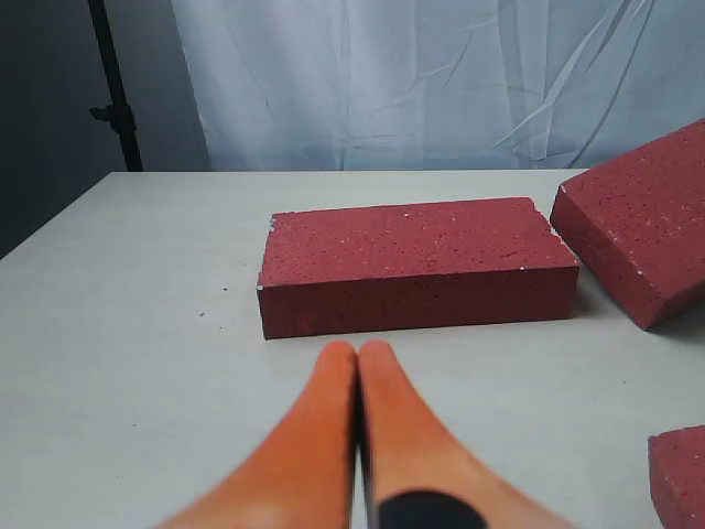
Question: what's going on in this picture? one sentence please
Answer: a gripper with two orange fingers points at some dark red bricks on a white table, with a pale sheet hanging behind.

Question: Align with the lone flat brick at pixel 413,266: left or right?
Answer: right

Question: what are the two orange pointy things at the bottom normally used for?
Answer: gripping and picking things up

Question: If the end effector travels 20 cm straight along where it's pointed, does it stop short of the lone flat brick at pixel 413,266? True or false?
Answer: true

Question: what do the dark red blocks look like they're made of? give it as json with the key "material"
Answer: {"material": "brick or concrete"}

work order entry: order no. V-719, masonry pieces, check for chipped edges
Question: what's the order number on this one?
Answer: V-719

